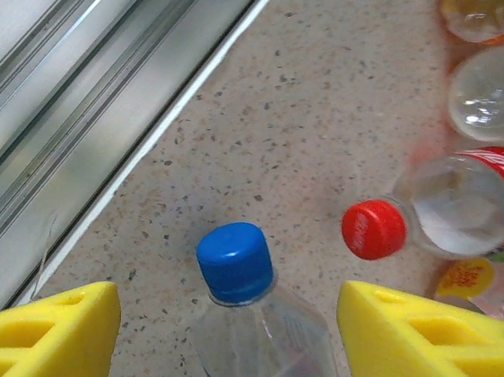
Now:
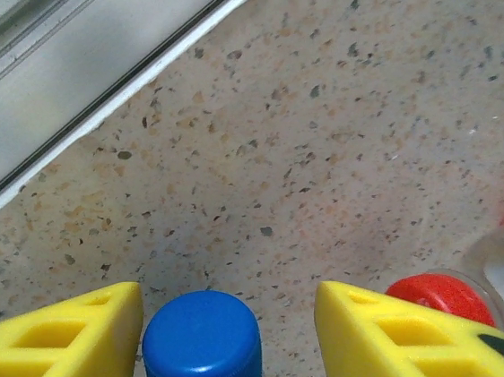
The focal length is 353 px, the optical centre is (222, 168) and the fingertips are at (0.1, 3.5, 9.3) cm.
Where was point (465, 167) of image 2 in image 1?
[373, 135]
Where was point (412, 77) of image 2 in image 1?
[322, 86]
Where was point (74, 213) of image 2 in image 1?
[144, 203]
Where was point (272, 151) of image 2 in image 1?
[250, 146]
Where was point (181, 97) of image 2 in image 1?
[193, 123]
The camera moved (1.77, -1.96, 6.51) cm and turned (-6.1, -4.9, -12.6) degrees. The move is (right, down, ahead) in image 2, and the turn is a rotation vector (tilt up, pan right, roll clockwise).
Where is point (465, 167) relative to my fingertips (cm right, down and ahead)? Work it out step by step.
Same point in image 1: (373, 135)
Lens distortion: small
Without the rotation = (373, 135) rotated by (6.1, 4.9, 12.6) degrees = (420, 134)
Disparity in x = 420 - 465 = -45 px
Pixels from centre = 420 - 222 = 198 px
Depth = (focal length * move right - pixels from centre * move ahead) / disparity = (353 * 1.77 - 198 * 6.51) / (-45) = (624.81 - 1288.98) / (-45) = -664.17 / (-45) = 14.8 cm
Right of the camera = (x - centre x) * depth / focal length = (465 - 222) * 14.8 / 353 = 10.2 cm
Down from the camera = (y - centre y) * depth / focal length = (167 - 168) * 14.8 / 353 = 0.0 cm
From the fingertips = (right, down, depth) - fingertips = (10.2, 0.0, 14.8) - (0.1, 3.5, 9.3) = (10.1, -3.5, 5.5) cm
Would the fingertips close on that exact spot? no
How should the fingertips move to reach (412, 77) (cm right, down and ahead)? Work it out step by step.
Same point in image 1: (322, 86)
Lens distortion: small, but the parallax is too slight for a reliable depth
Estimated depth: about 11.5 cm
Right of the camera = (x - centre x) * depth / focal length = (412 - 222) * 11.5 / 353 = 6.2 cm
Down from the camera = (y - centre y) * depth / focal length = (77 - 168) * 11.5 / 353 = -3.0 cm
From the fingertips = (right, down, depth) - fingertips = (6.2, -3.0, 11.5) - (0.1, 3.5, 9.3) = (6.1, -6.5, 2.2) cm
Would the fingertips close on that exact spot? no
